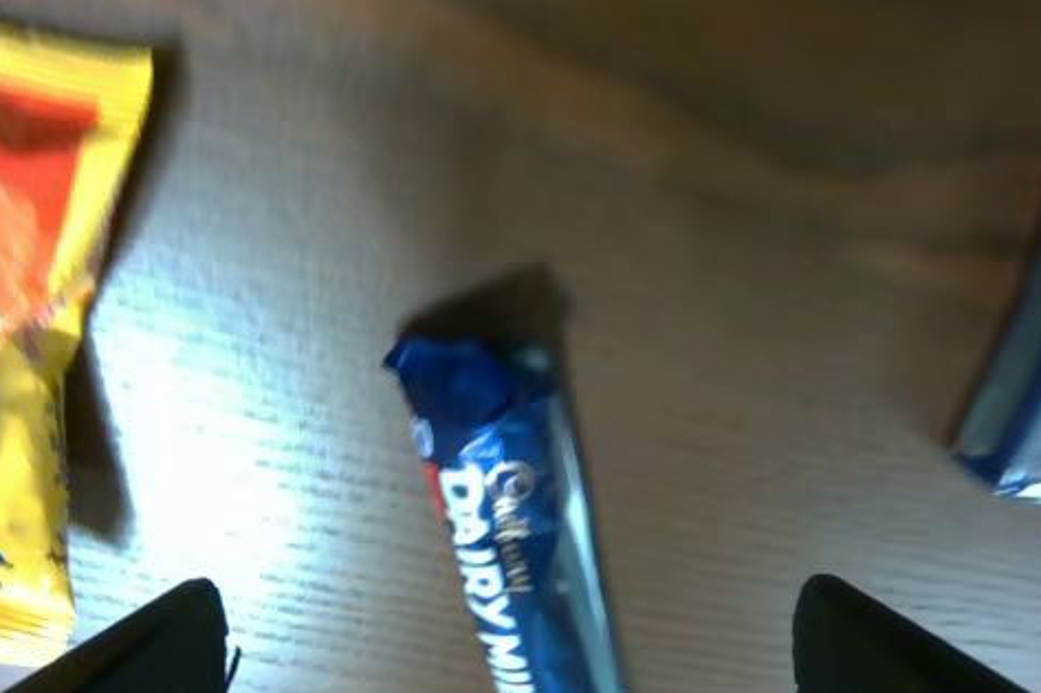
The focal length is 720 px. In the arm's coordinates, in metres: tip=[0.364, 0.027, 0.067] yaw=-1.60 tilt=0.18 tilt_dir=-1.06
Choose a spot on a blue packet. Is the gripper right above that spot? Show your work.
Blue packet: pixel (494, 430)
Going straight down, the gripper lands at: (458, 453)
Gap right in the image ~ 0.008 m
Gap up in the image ~ 0.004 m
Image right, in the arm's axes = (cos(yaw), sin(yaw)) = (cos(-1.60), sin(-1.60)) = (-0.029, -1.000)
Image up, in the arm's axes = (-sin(yaw), cos(yaw)) = (1.000, -0.029)
Move = gap right * image right + gap up * image up = 0.008 * (-0.029, -1.000) + 0.004 * (1.000, -0.029) = (0.004, -0.008) m
Target = tip + move = (0.364, 0.027) + (0.004, -0.008) = (0.368, 0.019) m
Length of the move = sqrt(0.004**2 + (-0.008)**2) = 0.009 m
Lined up (within 0.02 m)? 0.009 < 0.02, so yes
